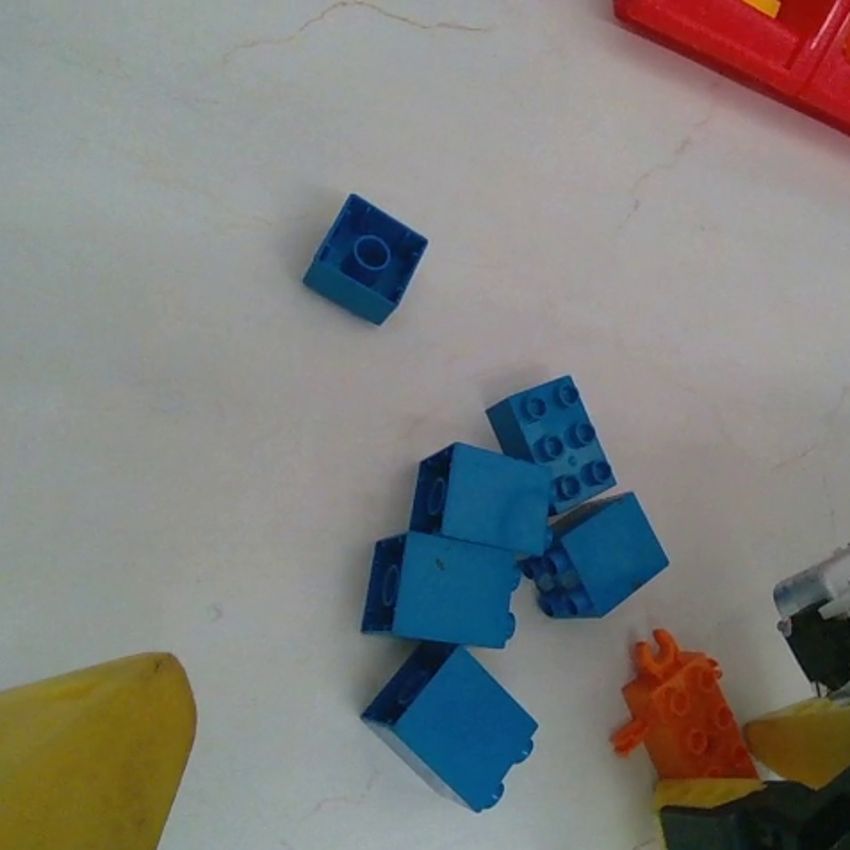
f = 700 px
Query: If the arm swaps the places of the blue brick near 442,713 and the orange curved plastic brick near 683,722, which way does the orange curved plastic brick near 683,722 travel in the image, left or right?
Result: left
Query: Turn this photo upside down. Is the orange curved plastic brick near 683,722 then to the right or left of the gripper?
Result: left
